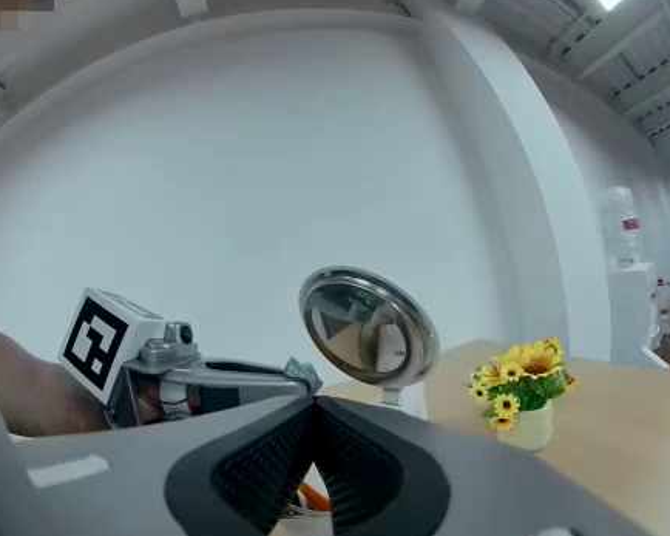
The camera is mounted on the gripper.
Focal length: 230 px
pixel column 162, row 118 distance from viewpoint (cm)	83.0
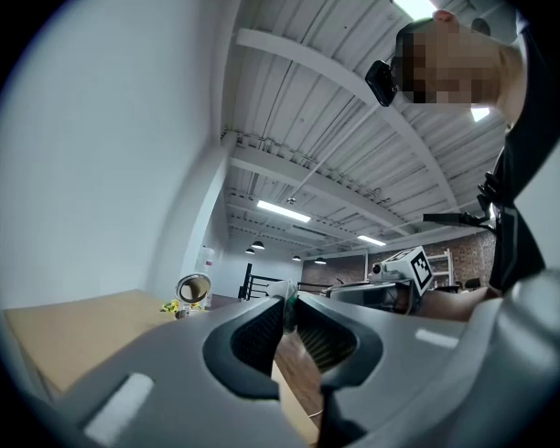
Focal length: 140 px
pixel column 270, row 267 distance from viewpoint (cm)	485.2
